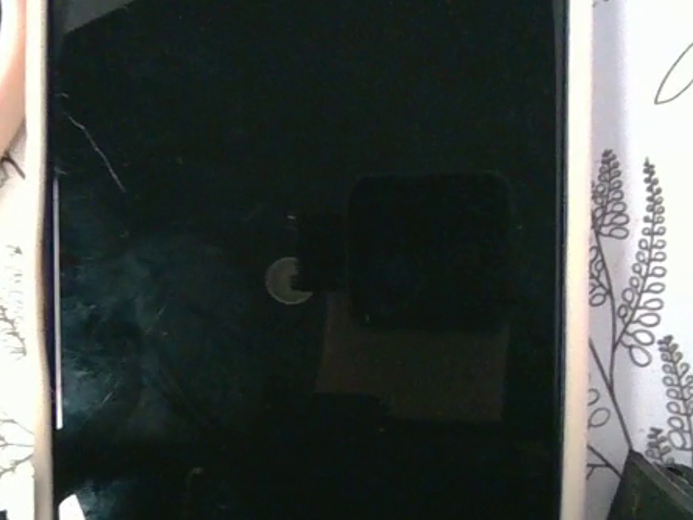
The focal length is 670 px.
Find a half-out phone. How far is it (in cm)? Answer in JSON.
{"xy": [309, 64], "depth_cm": 9.0}
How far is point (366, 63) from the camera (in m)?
0.09
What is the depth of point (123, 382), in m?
0.09
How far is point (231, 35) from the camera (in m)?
0.09
